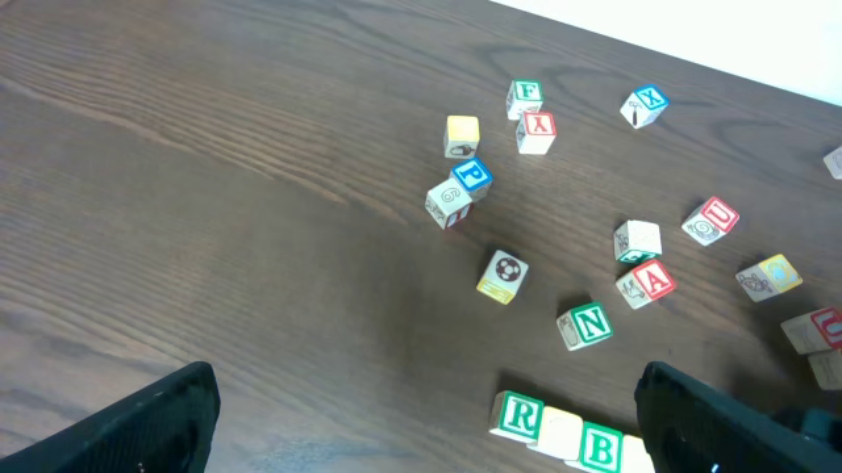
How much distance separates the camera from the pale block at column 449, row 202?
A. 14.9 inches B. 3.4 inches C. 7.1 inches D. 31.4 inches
A
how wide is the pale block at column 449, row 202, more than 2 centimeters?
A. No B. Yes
B
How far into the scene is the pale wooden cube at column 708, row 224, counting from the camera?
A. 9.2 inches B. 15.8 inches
B
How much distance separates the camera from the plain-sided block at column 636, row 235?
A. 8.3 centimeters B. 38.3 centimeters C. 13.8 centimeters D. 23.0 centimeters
B
